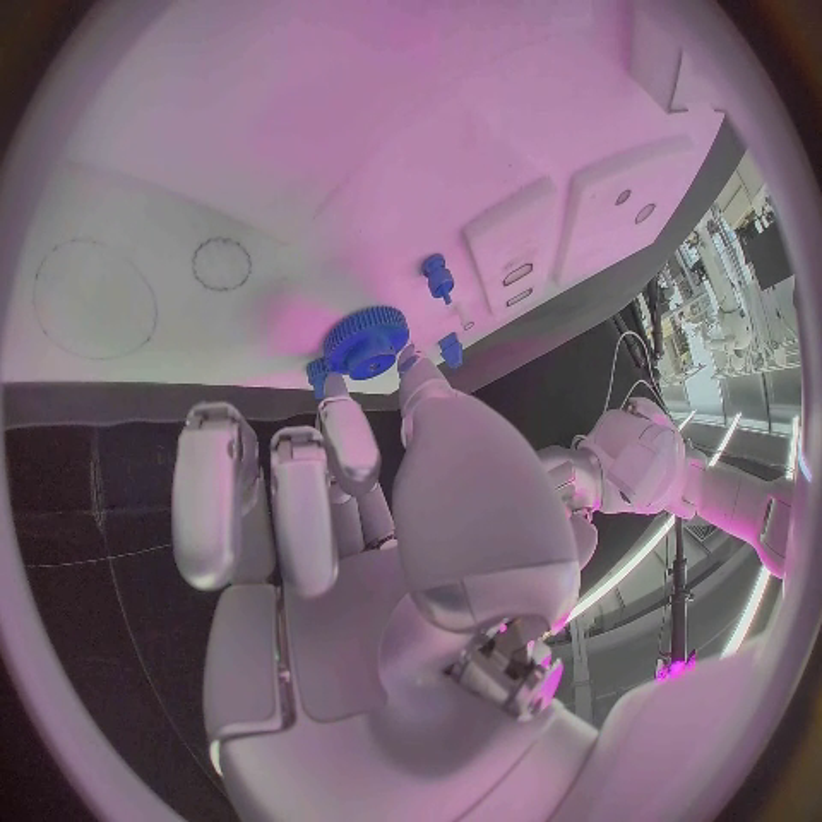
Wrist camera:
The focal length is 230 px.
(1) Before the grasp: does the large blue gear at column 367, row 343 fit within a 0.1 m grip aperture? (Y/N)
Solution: Y
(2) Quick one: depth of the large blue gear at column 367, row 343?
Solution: 145 mm
